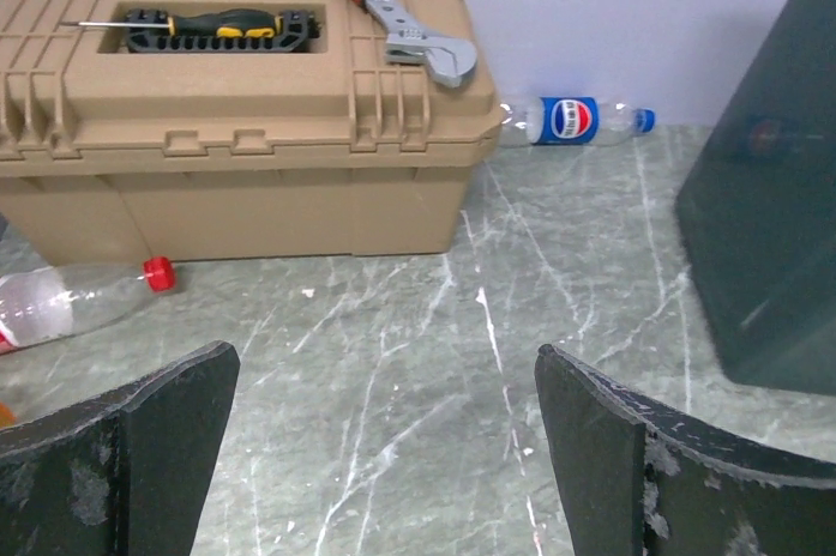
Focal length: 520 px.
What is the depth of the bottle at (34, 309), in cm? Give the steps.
Real size ≈ 6.2 cm
Endpoints: (27, 273), (41, 341)
Size in pixels = √((41 - 27)² + (341 - 273)²) = 69 px
Depth = focal length × real size / size in pixels = 520 × 6.2 / 69 = 46.7 cm
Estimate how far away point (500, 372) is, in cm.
49.1
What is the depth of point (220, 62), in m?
0.379
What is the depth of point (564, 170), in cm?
66.4
